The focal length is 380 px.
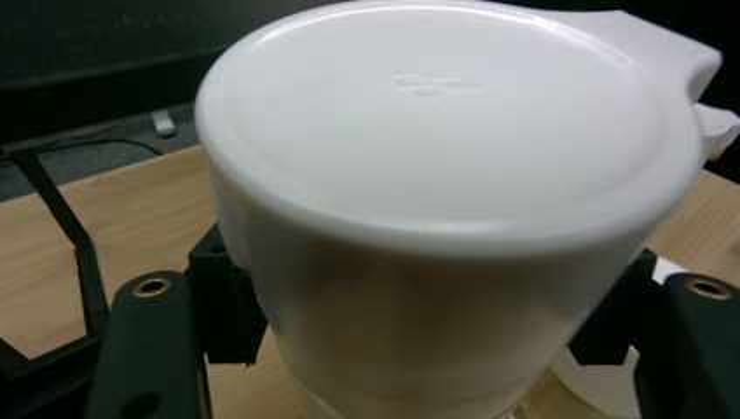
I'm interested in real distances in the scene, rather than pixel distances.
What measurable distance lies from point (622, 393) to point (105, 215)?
0.419 metres

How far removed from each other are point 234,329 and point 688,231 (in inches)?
16.72

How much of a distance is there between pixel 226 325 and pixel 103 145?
5.800 ft

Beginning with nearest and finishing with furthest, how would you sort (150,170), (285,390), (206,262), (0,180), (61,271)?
(206,262)
(285,390)
(61,271)
(150,170)
(0,180)

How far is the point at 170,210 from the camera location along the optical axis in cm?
34.4

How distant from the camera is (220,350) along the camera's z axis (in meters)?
0.081

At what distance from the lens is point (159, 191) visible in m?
0.360

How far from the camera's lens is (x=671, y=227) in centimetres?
35.4

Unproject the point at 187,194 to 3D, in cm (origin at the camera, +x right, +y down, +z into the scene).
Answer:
(-17.4, -1.4, 35.9)

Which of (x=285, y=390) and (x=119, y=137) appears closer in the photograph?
(x=285, y=390)

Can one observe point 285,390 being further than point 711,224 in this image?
No

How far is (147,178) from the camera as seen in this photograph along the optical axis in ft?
1.217

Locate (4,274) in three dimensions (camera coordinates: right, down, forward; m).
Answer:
(-0.290, 0.052, 0.299)

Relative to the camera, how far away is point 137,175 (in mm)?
374

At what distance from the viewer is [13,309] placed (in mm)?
280

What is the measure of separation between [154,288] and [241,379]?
7.84 inches

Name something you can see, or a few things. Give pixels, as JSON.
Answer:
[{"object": "white-lidded jar", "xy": [445, 217]}]

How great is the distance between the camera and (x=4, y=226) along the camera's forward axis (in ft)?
1.091
